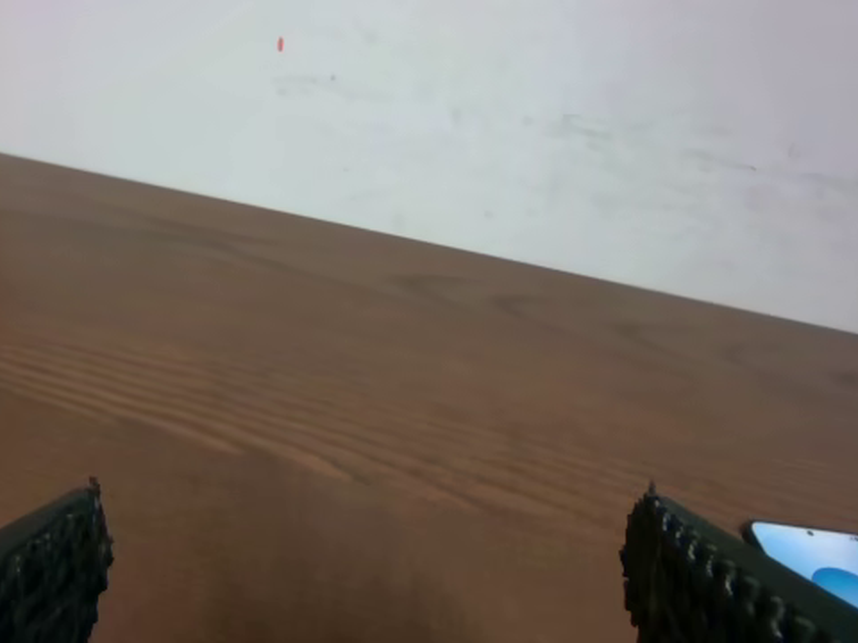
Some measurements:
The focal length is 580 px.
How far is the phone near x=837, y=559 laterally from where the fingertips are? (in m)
right by 0.254

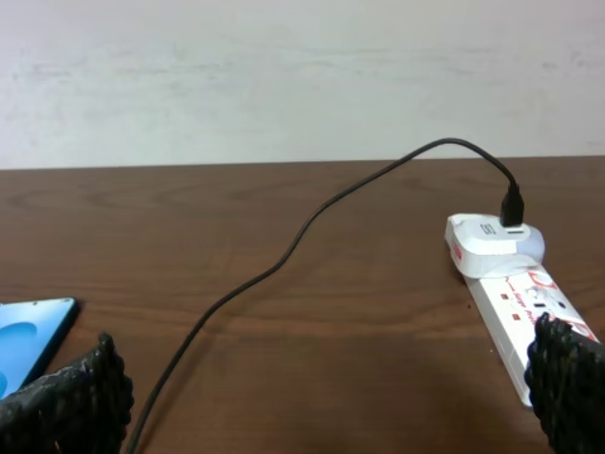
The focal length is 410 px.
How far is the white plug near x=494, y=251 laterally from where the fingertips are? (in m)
right by 0.139

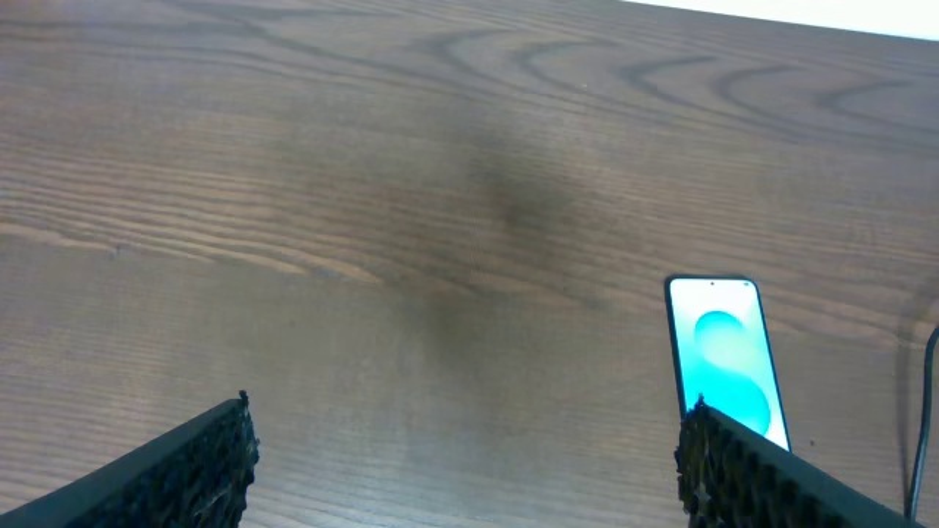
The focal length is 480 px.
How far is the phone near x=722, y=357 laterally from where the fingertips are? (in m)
right by 0.192

